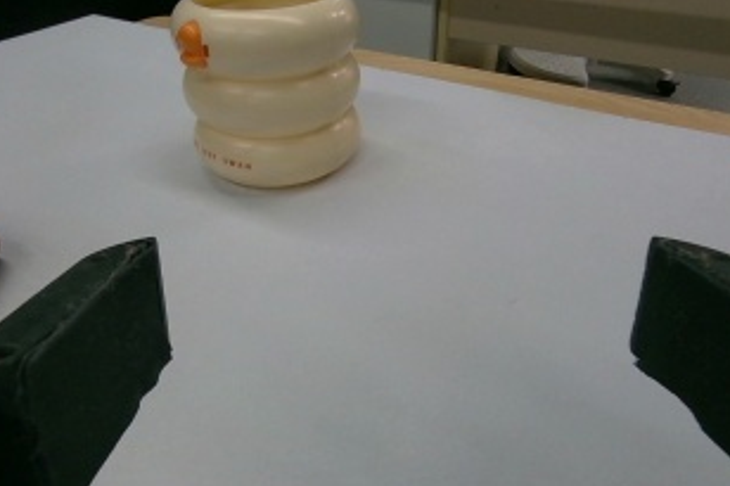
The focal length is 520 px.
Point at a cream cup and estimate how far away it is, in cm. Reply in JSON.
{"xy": [269, 74], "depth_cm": 25.7}
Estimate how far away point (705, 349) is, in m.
0.08
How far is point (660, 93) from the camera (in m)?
1.81
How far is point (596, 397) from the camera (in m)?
0.18
